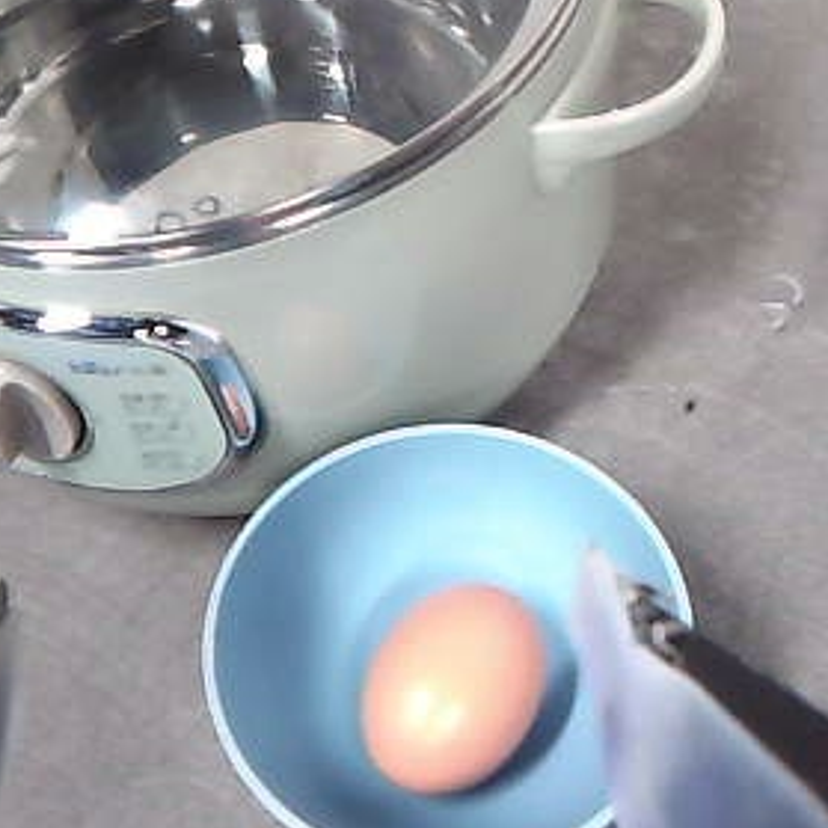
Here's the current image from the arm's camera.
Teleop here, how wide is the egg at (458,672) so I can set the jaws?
4.2 centimetres.

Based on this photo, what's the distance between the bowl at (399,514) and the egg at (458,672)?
5.4 centimetres.

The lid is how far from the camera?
47.9 centimetres.

